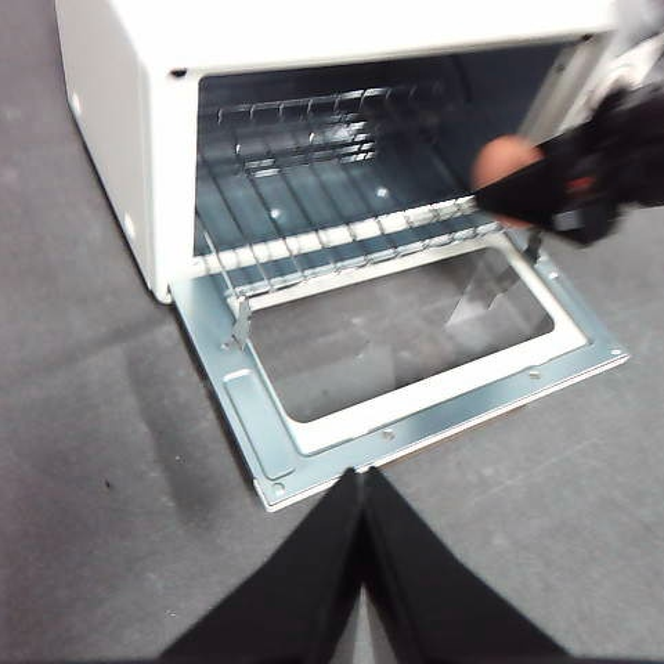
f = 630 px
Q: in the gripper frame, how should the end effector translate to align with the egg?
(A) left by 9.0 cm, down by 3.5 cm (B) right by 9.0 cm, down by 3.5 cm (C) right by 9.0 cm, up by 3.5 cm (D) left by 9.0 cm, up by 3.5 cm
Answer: C
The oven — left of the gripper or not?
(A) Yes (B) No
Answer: A
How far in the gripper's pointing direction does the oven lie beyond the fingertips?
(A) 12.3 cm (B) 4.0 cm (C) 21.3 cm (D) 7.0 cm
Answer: C
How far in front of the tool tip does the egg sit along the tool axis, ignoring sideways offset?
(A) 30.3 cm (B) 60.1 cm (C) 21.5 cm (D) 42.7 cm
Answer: A
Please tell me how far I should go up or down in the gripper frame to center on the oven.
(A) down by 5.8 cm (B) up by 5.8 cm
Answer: B
